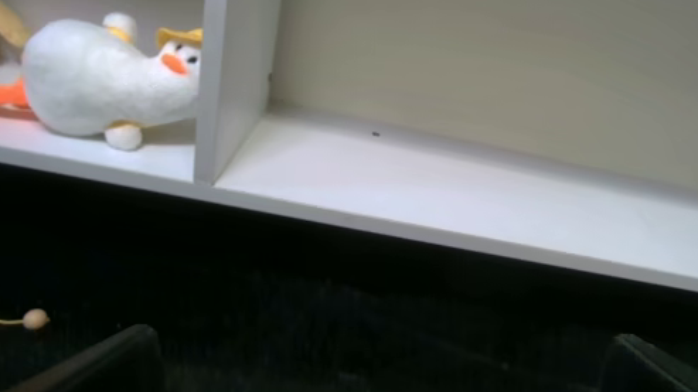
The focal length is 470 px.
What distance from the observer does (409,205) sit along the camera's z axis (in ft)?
1.033

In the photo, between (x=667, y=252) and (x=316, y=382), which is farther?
(x=667, y=252)

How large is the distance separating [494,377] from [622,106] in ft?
0.958

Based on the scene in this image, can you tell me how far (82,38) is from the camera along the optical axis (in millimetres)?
284

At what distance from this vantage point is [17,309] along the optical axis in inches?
11.43

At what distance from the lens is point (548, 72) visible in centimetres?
41.4

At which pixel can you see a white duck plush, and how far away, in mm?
[111, 78], 285 mm

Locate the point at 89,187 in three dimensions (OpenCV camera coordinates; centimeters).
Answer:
(-21.7, -0.7, 40.5)

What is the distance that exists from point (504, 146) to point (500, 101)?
4.5cm

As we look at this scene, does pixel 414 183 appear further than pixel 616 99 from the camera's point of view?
No

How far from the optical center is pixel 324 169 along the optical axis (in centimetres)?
34.1

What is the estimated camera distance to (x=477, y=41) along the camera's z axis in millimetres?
406

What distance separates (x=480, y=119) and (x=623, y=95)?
136 mm

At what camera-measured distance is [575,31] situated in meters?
0.396

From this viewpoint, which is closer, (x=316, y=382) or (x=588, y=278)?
(x=316, y=382)

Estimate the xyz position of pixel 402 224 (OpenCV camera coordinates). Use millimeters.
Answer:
(35, 18, 295)

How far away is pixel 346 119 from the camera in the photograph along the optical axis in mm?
439

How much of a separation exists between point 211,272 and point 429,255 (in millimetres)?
180
